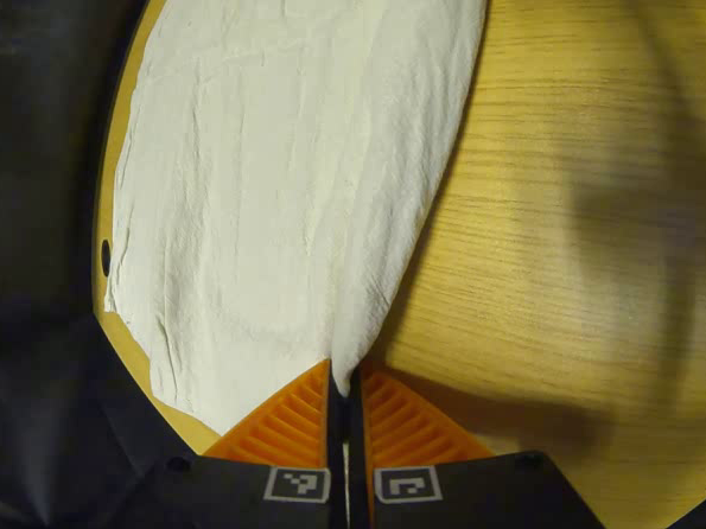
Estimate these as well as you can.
Please compute the straight-line distance between the wooden table @ column 638, row 128 and the surface at column 458, row 412. Reply in plain English. The actual distance between the wooden table @ column 638, row 128 and the surface at column 458, row 412 is close to 11.9 cm.
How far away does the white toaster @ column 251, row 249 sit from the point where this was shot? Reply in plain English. This image doesn't seem to have a white toaster in it.
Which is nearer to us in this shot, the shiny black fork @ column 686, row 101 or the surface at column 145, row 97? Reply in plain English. I can't answer that: there isn't a shiny black fork in the photo.
